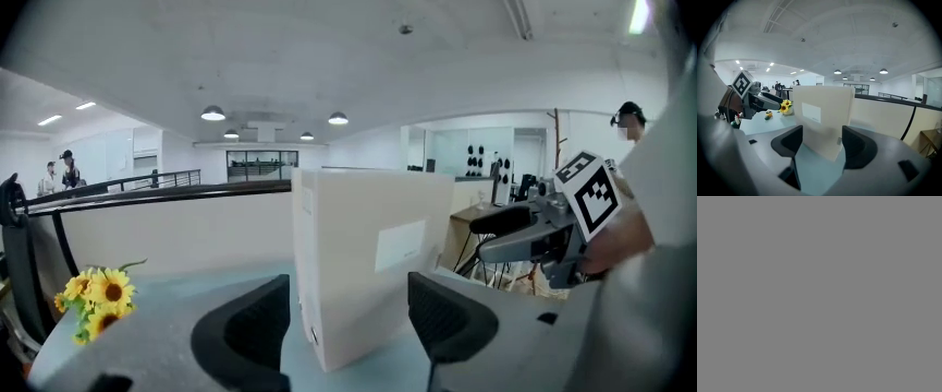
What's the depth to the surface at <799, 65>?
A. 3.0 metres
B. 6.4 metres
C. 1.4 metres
A
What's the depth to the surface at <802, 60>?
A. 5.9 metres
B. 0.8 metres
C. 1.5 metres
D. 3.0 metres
D
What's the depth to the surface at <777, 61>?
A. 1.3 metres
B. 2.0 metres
B
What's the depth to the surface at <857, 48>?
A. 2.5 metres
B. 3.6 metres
A
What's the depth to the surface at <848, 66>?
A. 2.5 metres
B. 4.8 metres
B
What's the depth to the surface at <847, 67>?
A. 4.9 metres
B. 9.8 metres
A
